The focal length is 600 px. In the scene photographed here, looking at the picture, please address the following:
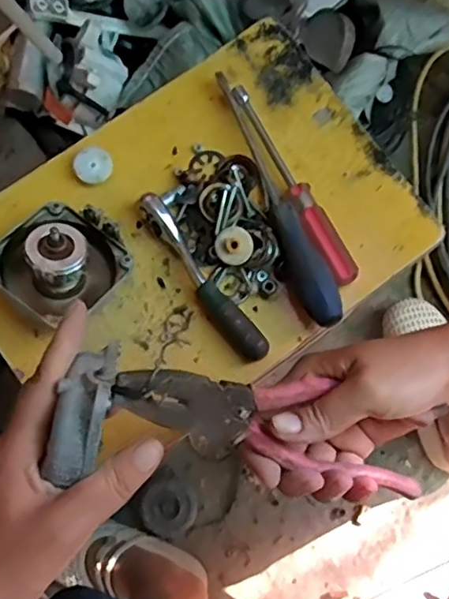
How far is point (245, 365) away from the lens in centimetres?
44.6

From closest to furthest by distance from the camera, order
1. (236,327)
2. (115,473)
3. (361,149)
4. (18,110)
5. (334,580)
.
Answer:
(115,473), (236,327), (361,149), (334,580), (18,110)

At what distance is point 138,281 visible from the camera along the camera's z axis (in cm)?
46.7

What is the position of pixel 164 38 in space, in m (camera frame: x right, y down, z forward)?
(-0.088, -0.389, 0.922)

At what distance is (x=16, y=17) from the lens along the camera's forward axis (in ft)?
2.265

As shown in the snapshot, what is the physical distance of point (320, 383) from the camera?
0.332 meters

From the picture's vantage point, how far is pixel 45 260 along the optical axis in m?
0.416

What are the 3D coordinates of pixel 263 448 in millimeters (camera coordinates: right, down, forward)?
(22, 83, 330)

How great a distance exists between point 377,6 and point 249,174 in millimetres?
569

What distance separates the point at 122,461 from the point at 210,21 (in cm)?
79.5

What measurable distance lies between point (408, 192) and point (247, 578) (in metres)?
0.593

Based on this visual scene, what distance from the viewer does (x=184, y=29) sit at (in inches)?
35.89

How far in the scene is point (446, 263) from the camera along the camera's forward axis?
0.898 m

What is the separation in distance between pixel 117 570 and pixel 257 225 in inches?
20.06

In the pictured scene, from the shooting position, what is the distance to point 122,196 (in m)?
0.476

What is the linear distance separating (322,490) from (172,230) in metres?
0.224

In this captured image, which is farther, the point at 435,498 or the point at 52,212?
the point at 435,498

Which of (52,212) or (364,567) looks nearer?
(52,212)

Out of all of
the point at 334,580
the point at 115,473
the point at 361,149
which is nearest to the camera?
the point at 115,473

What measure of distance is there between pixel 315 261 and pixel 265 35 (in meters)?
0.202

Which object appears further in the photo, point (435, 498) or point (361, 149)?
point (435, 498)

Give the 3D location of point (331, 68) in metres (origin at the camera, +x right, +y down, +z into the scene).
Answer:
(0.152, -0.327, 0.863)

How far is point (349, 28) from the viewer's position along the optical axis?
844 mm
